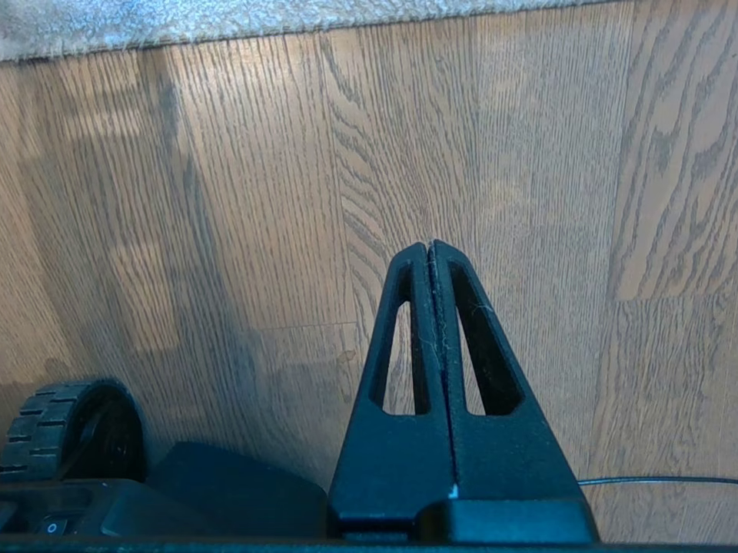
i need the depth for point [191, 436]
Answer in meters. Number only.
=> 0.569
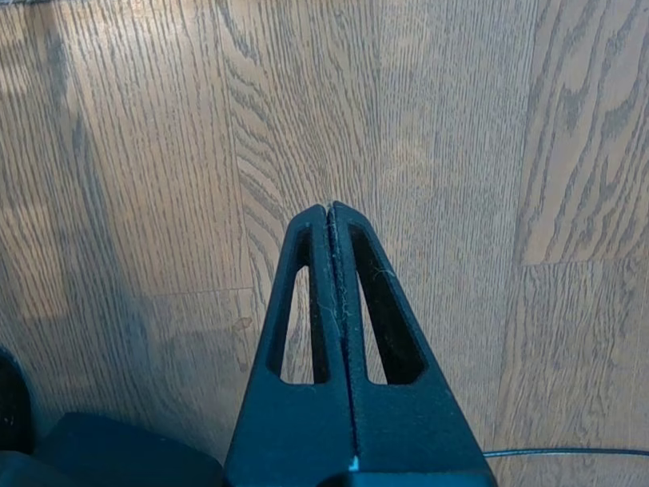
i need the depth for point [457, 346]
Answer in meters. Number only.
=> 0.532
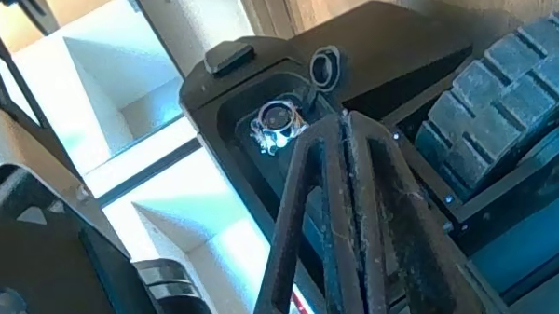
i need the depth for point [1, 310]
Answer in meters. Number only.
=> 0.286
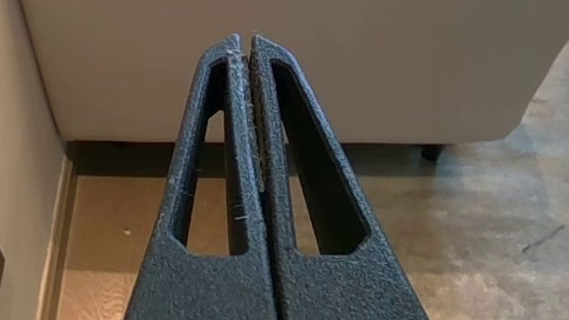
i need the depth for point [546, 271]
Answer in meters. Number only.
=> 1.283
